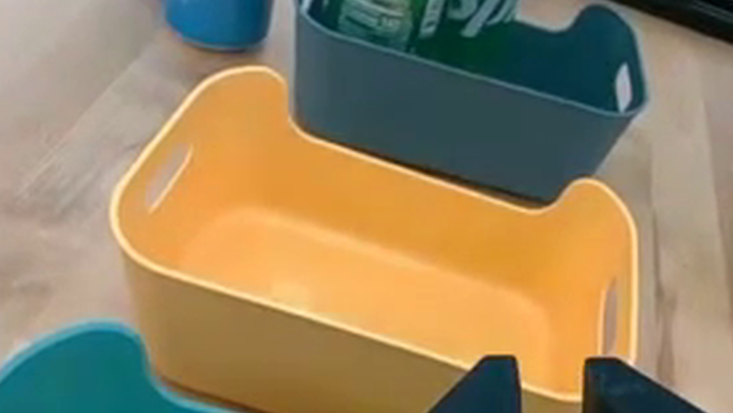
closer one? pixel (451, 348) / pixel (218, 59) pixel (451, 348)
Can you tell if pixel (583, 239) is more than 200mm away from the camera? yes
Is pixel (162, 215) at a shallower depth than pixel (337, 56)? yes
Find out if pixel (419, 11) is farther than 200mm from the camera yes
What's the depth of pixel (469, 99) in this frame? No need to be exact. about 465mm
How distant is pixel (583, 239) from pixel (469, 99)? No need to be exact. about 107mm
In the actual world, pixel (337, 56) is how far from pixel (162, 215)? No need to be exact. about 136mm
